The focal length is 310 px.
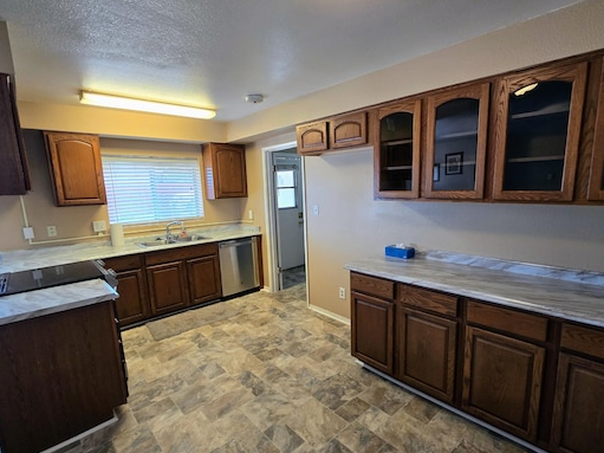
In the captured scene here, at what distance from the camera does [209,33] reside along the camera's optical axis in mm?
1895

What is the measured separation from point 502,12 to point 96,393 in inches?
132

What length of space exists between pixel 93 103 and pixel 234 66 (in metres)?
1.60

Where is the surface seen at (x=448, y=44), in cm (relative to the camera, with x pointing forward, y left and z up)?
(204, -99, 122)

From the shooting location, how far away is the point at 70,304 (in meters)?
1.87

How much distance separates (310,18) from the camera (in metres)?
1.73

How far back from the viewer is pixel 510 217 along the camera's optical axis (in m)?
2.09

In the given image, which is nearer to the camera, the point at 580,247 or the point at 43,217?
the point at 580,247

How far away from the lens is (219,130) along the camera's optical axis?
14.2ft

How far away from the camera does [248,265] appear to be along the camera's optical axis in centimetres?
452

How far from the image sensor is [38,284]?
222cm

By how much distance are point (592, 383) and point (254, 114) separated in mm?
3828

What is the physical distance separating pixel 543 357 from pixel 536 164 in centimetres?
109

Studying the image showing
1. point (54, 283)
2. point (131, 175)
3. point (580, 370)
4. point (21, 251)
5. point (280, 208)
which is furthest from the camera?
point (280, 208)

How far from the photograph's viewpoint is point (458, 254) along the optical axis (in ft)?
7.78

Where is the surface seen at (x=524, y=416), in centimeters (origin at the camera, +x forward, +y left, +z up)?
(163, -126, -108)

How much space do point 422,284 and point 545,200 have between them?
852mm

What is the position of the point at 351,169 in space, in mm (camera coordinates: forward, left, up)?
(3110, -516, 572)

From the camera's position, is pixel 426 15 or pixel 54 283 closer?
pixel 426 15

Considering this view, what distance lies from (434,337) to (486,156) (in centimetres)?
122

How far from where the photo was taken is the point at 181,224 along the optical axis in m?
4.36

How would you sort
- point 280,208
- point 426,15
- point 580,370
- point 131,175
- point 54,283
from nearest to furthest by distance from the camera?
point 580,370
point 426,15
point 54,283
point 131,175
point 280,208
